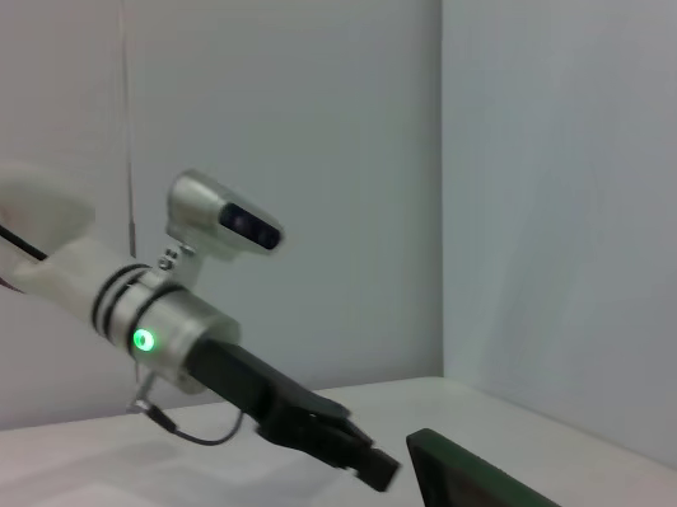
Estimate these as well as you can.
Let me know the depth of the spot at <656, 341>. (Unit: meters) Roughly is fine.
Around 0.60 m
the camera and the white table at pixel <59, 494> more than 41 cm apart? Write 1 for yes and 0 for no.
1
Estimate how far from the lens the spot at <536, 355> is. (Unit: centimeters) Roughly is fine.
Around 74 cm
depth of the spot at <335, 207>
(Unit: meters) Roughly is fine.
Around 0.85 m
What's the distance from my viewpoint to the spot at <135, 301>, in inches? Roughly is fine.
Around 18 in
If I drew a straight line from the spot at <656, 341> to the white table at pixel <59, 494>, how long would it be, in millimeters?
Around 468 mm
